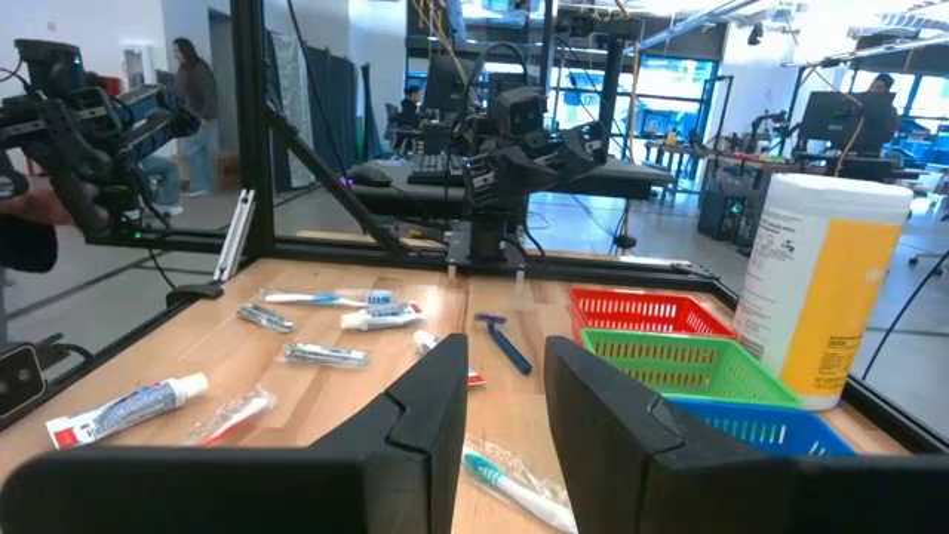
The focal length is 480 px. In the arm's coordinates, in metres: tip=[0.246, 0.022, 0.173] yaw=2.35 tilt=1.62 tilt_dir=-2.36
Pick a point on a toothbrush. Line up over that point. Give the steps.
Toothbrush: pixel (555, 513)
Going straight down, the gripper lands: below the picture
Gap right in the picture ≈ 0.058 m
Gap up in the picture ≈ 0.146 m
Picture right, in the arm's axes = (cos(yaw), sin(yaw)) = (cos(2.35), sin(2.35)) = (-0.703, 0.711)
Picture up, in the arm's axes = (-sin(yaw), cos(yaw)) = (-0.711, -0.703)
Move = gap right × picture right + gap up × picture up = 0.058 × (-0.703, 0.711) + 0.146 × (-0.711, -0.703) = (-0.145, -0.061) m
Goal = tip + move = (0.246, 0.022) + (-0.145, -0.061) = (0.101, -0.039) m
Length of the move = √((-0.145)² + (-0.061)²) = 0.157 m
Already lined up (within 0.02 m)? 0.157 ≥ 0.02, so no
